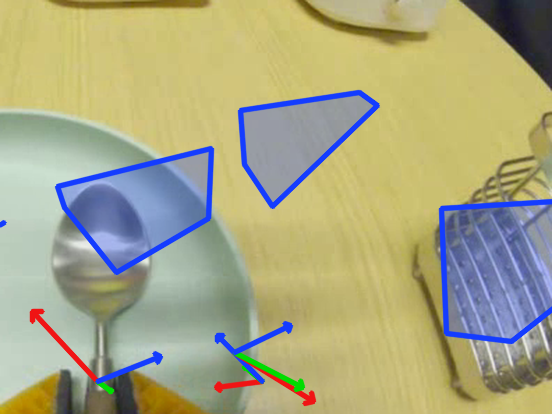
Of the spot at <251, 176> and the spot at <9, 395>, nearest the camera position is the spot at <9, 395>.
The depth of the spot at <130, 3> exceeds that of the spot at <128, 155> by 4.7 inches.
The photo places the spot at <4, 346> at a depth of 5.4 inches.
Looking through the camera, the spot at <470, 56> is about 15.2 inches away.
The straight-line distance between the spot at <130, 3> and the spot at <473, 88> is 11.7 inches.
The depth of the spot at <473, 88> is 13.8 inches.
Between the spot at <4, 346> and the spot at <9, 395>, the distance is 0.9 inches.
